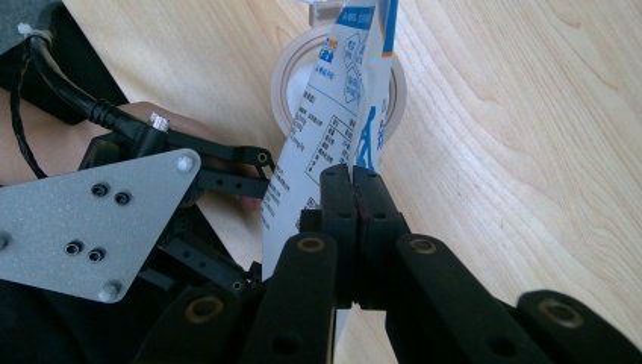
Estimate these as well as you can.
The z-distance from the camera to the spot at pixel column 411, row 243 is 0.07 m.
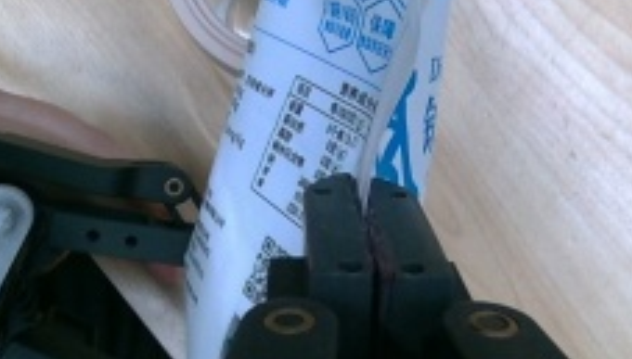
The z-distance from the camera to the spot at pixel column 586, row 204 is 0.27 m.
